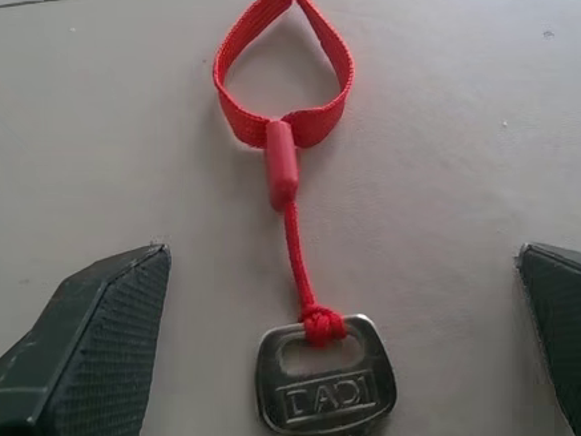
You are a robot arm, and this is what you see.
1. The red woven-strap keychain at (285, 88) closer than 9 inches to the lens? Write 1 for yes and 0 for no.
1
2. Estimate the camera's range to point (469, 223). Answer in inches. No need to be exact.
Approximately 4 inches.
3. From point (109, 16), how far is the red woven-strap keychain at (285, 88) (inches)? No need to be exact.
Estimated: 2 inches.
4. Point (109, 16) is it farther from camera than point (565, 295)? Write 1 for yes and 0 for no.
1
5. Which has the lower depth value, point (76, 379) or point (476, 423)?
Point (76, 379), I think.
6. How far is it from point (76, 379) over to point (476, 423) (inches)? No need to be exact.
Approximately 3 inches.
